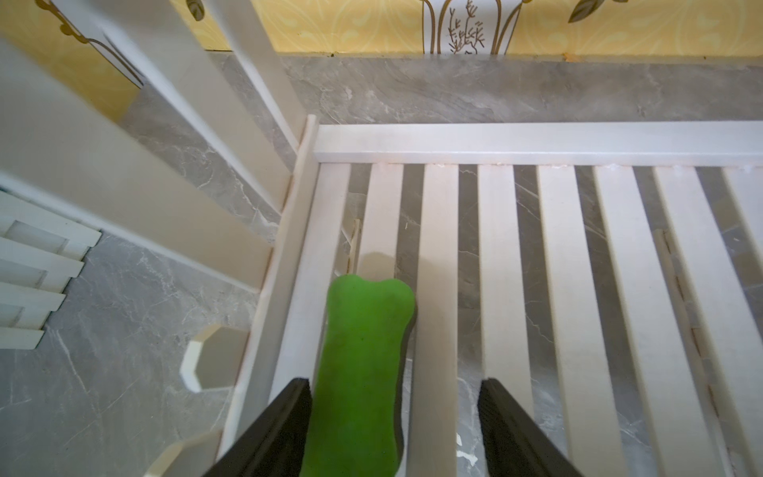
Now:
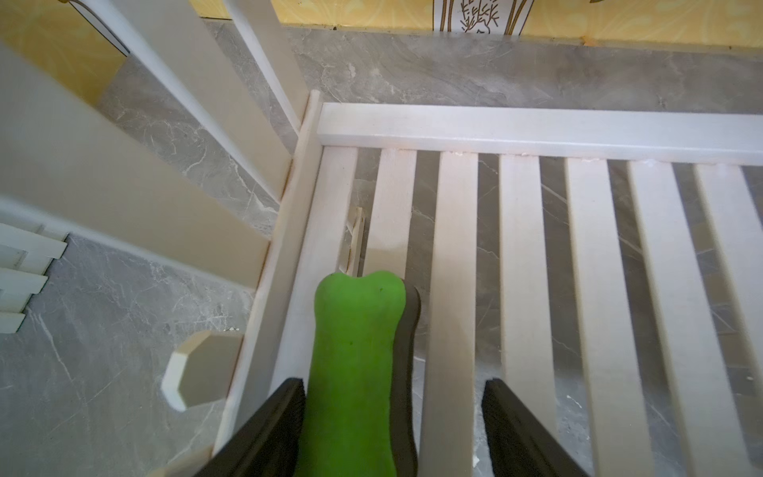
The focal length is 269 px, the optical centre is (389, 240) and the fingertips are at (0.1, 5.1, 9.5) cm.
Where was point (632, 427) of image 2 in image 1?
[600, 405]
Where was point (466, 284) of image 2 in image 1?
[448, 282]
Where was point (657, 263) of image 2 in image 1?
[620, 255]
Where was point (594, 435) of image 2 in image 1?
[566, 417]
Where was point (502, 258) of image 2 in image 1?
[481, 257]
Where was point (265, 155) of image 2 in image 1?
[268, 171]
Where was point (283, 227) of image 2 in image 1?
[284, 235]
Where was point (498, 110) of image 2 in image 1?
[475, 126]
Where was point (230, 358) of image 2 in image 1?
[238, 351]
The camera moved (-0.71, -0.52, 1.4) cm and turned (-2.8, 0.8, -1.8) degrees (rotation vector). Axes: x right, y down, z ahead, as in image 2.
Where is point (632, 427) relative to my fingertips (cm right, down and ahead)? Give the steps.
Match in image 1: (600, 405)
Lens distortion: small
Without the rotation = (600, 405) rotated by (2.8, -0.8, 1.8) degrees = (583, 392)
Disparity in x = 583 - 632 = -49 px
Pixels from centre = 583 - 389 = 194 px
Depth = (focal length × move right - pixels from centre × move ahead) / disparity = (269 × (-0.71) - 194 × 1.4) / (-49) = (-190.99 - 271.6) / (-49) = -462.59 / (-49) = 9.4 cm
Right of the camera ≈ 8.6 cm
Down from the camera ≈ 6.2 cm
From the fingertips = (right, down, depth) - fingertips = (8.6, 6.2, 9.4) - (0.1, 5.1, 9.5) = (8.5, 1.1, -0.1) cm
Between the fingers? no
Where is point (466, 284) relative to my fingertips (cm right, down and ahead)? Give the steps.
Match in image 1: (448, 282)
Lens distortion: small
Without the rotation = (448, 282) rotated by (2.8, -0.8, 1.8) degrees = (443, 270)
Disparity in x = 443 - 466 = -23 px
Pixels from centre = 443 - 389 = 54 px
Depth = (focal length × move right - pixels from centre × move ahead) / disparity = (269 × (-0.71) - 54 × 1.4) / (-23) = (-190.99 - 75.6) / (-23) = -266.59 / (-23) = 11.6 cm
Right of the camera = (x - centre x) × depth / focal length = (466 - 389) × 11.6 / 269 = 3.3 cm
Down from the camera = (y - centre y) × depth / focal length = (284 - 240) × 11.6 / 269 = 1.9 cm
From the fingertips = (right, down, depth) - fingertips = (3.3, 1.9, 11.6) - (0.1, 5.1, 9.5) = (3.2, -3.2, 2.1) cm
Between the fingers? no
